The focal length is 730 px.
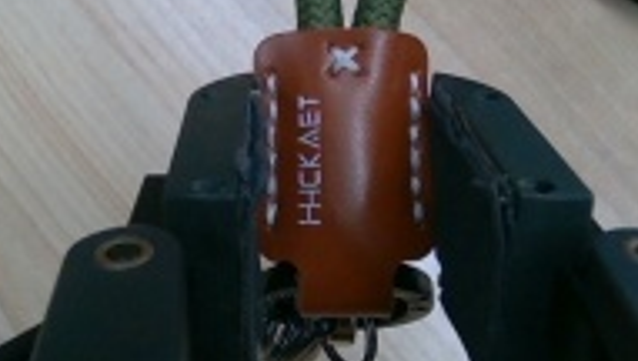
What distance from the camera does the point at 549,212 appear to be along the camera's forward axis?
0.076 meters

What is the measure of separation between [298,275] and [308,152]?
0.051ft

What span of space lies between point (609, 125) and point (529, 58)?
2.9 centimetres

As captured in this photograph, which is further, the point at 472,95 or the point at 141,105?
the point at 141,105

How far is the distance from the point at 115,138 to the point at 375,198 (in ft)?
0.421

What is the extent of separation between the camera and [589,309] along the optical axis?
0.244 ft

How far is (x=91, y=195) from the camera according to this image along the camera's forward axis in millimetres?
199

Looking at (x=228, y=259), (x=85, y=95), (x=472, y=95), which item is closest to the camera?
(x=228, y=259)

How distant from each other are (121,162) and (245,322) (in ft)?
0.433

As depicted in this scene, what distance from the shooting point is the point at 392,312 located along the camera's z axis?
0.094m

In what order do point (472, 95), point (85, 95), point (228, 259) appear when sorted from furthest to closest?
1. point (85, 95)
2. point (472, 95)
3. point (228, 259)

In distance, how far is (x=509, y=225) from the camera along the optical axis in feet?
0.254

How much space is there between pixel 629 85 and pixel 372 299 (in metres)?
0.155

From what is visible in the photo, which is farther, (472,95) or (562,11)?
(562,11)

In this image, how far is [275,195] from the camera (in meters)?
0.094

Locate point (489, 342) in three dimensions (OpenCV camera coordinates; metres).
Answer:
(0.018, 0.017, 0.082)

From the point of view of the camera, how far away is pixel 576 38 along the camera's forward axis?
0.712 feet

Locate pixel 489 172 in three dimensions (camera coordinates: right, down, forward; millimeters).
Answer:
(19, -1, 81)

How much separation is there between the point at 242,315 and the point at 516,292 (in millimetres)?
29

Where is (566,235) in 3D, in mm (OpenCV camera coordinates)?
(25, 5, 78)

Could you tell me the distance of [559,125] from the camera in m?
0.211

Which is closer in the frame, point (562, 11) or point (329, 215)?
point (329, 215)

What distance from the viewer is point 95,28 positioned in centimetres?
20.9
